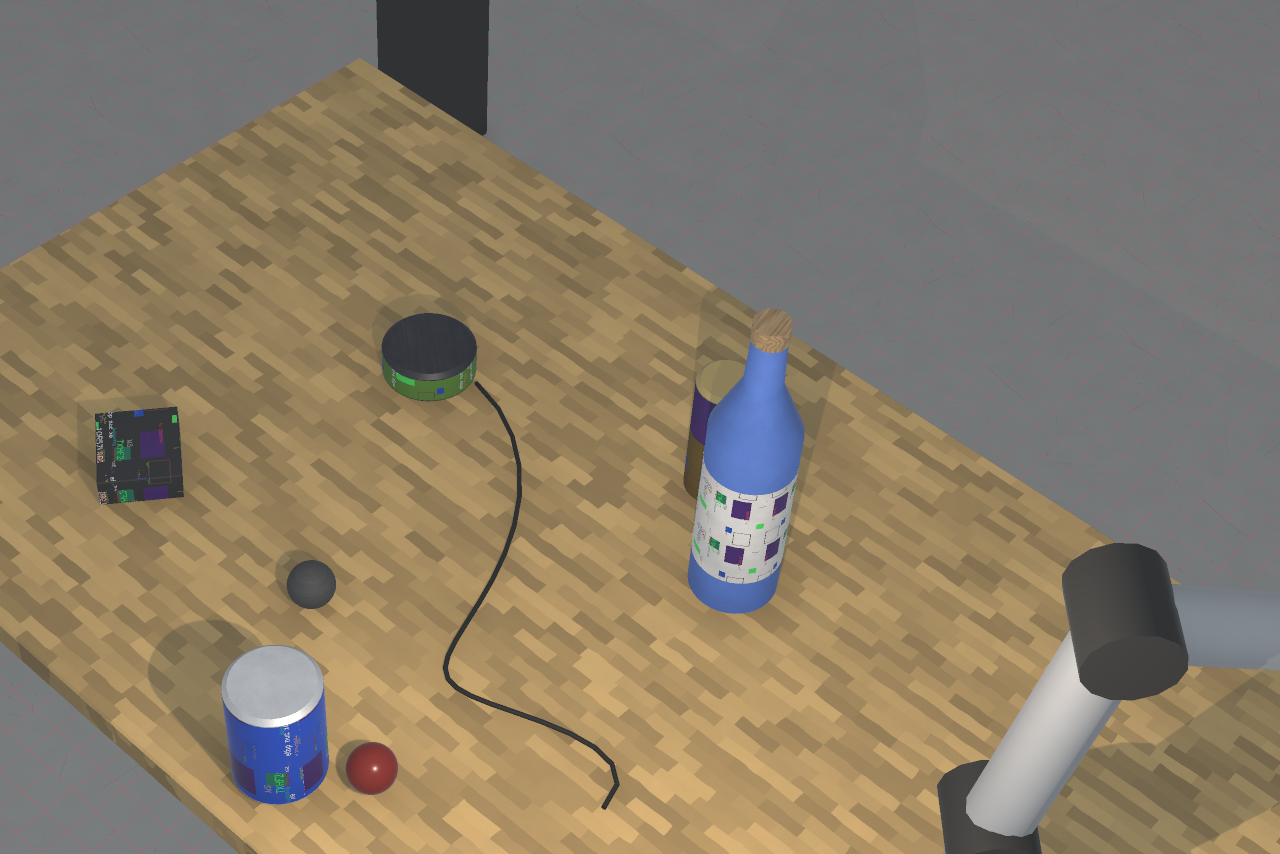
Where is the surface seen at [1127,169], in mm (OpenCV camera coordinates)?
(775, -409, 3406)

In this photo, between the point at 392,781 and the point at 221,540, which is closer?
the point at 392,781

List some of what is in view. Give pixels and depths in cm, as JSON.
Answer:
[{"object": "can", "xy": [276, 724], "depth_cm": 154.4}, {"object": "box", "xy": [138, 455], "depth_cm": 181.3}]

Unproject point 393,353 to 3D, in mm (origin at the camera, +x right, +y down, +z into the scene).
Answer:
(-219, -65, 1905)

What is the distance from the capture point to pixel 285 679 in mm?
1567

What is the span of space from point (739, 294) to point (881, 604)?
1.398 m

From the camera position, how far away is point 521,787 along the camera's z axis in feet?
5.405

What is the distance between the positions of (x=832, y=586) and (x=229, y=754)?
520 mm

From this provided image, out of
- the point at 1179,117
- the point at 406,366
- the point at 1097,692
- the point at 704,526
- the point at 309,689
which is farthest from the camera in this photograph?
the point at 1179,117

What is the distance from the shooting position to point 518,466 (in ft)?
6.121

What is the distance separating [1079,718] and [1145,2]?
8.710ft

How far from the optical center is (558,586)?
70.22 inches

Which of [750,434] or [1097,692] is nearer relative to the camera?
[1097,692]

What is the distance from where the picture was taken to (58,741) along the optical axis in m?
2.544

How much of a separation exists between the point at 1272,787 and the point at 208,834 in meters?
1.278

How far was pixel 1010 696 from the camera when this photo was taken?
173.8 centimetres

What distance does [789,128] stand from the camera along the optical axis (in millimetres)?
3418

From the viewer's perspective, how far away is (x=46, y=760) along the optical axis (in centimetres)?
252.5
